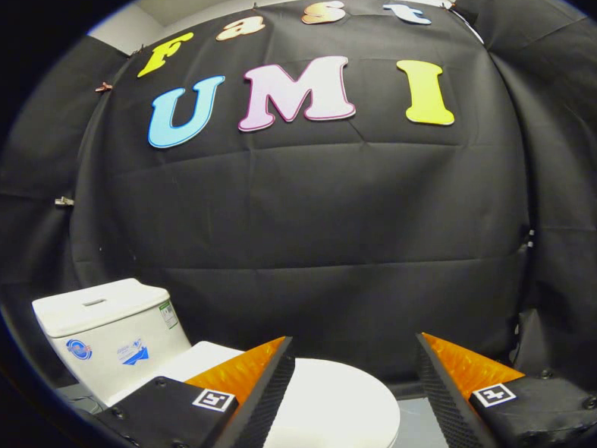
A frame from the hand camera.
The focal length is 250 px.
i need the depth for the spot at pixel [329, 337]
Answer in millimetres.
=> 650mm
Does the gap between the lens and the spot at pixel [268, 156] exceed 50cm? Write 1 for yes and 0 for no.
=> 1
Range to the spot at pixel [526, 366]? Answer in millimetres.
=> 399mm
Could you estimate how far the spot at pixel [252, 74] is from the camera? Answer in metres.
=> 0.695m
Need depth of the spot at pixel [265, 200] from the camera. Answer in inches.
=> 26.7in
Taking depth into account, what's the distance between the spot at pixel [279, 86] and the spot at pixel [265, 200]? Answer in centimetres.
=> 41.9cm
